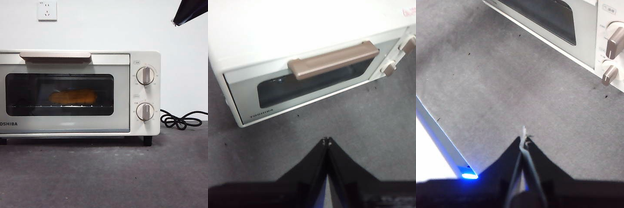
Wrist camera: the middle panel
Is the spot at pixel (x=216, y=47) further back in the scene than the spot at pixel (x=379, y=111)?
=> no
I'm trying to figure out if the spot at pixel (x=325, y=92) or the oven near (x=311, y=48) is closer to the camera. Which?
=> oven near (x=311, y=48)
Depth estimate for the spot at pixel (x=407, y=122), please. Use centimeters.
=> 46.0
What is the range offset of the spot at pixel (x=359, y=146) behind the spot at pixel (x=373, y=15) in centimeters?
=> 11.4
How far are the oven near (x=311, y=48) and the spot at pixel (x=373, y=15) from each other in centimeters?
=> 12.5
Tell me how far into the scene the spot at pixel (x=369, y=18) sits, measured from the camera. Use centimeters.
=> 29.5
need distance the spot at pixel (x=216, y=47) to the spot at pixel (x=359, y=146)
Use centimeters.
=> 31.9
